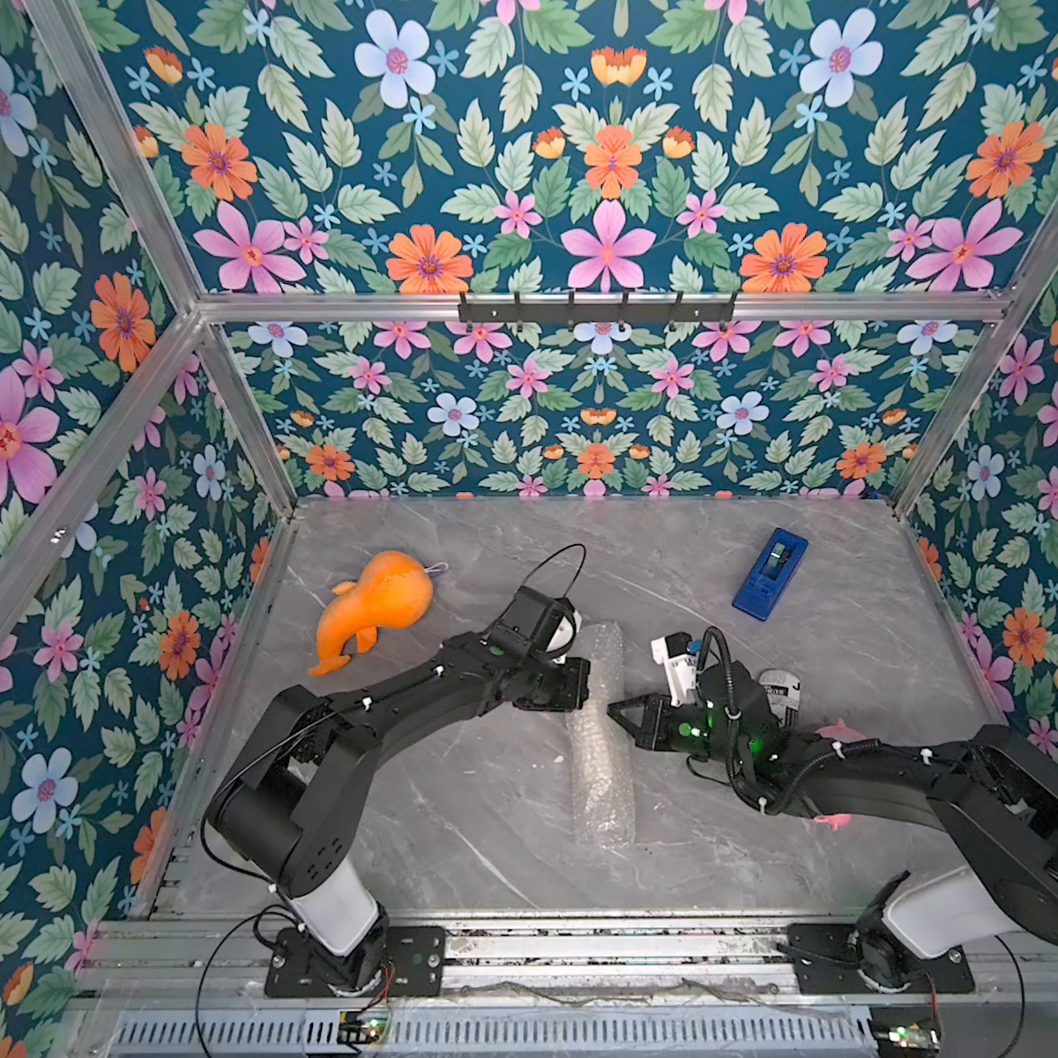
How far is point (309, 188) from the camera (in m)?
0.834
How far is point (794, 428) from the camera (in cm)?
114.6
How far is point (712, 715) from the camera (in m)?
0.697
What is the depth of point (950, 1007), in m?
0.732
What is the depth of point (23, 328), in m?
0.677
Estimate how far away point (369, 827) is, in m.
0.857
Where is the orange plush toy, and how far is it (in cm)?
(393, 590), 99.9 cm
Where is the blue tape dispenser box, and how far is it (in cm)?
(757, 596), 102.5 cm
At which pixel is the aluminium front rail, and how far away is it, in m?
(748, 963), 0.765 m
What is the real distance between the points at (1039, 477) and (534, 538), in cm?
78.1
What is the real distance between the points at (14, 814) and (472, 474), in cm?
79.8
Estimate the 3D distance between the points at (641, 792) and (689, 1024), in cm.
25.9
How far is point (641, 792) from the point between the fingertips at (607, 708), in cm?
13.0
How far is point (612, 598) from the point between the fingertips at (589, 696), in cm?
24.4
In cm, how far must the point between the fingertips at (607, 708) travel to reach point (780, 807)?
26.1
